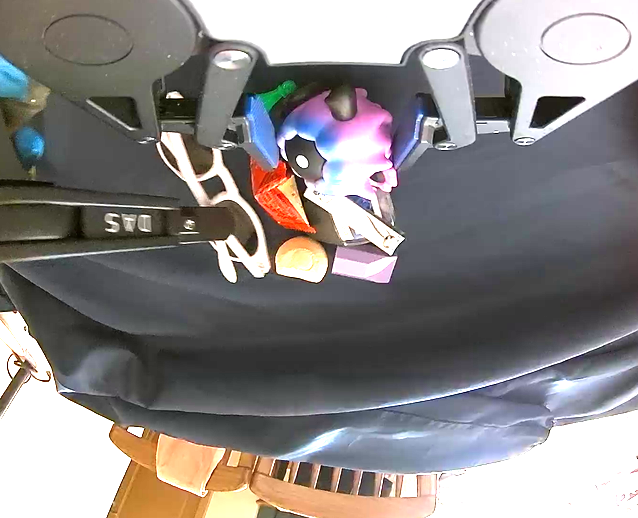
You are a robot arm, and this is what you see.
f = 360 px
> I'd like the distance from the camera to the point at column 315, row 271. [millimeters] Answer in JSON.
{"value_mm": 212}
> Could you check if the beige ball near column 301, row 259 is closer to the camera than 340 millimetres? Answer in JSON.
{"value": true}
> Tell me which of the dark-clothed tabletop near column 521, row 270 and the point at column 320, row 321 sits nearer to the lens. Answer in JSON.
{"value": "dark-clothed tabletop near column 521, row 270"}
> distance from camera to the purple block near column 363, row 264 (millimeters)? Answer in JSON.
{"value_mm": 210}
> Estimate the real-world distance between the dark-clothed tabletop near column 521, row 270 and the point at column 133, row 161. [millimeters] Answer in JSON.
{"value_mm": 262}
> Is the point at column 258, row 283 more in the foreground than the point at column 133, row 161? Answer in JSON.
{"value": false}
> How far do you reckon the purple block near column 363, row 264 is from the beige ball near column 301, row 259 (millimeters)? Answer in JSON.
{"value_mm": 37}
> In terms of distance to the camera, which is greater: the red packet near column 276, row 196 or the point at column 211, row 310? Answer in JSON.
{"value": "point at column 211, row 310"}
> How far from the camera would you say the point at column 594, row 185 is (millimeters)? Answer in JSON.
{"value_mm": 158}
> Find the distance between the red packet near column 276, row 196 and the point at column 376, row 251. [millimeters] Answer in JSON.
{"value_mm": 67}
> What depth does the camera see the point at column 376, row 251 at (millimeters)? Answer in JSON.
{"value_mm": 211}
